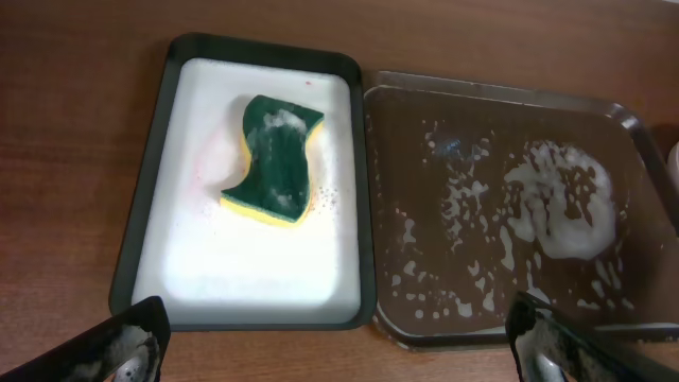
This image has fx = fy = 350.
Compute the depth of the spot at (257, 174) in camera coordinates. 0.288 m
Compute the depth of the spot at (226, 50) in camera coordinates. 0.354 m
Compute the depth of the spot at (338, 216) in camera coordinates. 0.313 m
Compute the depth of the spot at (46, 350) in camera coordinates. 0.240 m
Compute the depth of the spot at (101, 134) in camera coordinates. 0.314 m
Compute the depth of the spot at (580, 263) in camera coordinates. 0.367 m
